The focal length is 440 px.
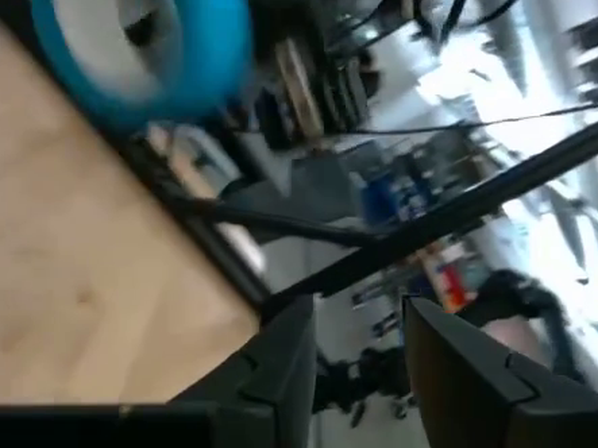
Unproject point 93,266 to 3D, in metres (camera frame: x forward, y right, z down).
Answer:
(0.429, -0.198, 0.041)

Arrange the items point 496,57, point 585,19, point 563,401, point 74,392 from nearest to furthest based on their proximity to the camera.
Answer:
point 563,401
point 74,392
point 585,19
point 496,57

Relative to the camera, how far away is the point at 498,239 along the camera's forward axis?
14.905ft

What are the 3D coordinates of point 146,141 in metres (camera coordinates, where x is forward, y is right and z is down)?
(0.602, -0.206, -0.112)

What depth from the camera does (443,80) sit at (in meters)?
4.336

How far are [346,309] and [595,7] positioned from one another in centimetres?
320.7

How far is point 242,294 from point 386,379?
1.061 ft

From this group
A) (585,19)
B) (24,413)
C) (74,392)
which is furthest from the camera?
(585,19)

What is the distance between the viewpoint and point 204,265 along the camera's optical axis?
0.624 meters

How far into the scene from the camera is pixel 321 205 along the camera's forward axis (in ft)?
4.415

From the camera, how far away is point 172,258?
21.99 inches

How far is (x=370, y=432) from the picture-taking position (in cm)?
339.7

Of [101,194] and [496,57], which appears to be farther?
[496,57]

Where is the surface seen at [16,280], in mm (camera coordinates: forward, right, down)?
(347, -220, 44)

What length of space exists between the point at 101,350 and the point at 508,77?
4.551 metres

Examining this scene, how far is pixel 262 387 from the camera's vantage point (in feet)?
0.204

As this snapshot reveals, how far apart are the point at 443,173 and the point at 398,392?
12.740 ft

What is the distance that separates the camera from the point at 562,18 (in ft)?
11.550

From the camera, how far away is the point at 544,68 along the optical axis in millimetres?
3761

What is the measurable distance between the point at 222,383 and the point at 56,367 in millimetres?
336

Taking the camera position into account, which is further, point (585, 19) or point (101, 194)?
point (585, 19)

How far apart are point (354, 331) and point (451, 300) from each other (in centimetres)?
103.1

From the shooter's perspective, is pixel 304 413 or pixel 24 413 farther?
pixel 304 413
